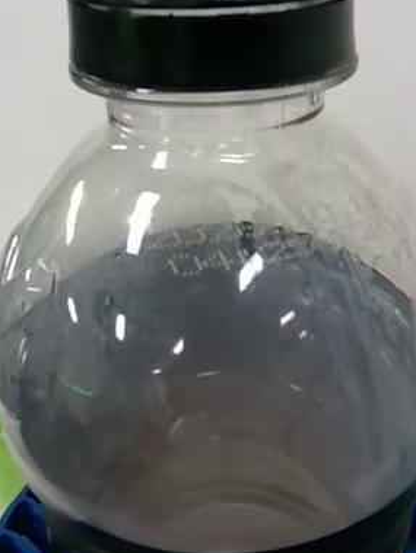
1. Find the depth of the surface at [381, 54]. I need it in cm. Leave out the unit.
30.2
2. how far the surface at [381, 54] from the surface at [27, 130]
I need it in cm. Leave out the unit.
38.7
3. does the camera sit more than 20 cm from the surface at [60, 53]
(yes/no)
yes
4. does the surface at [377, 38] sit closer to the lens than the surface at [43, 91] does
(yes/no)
yes
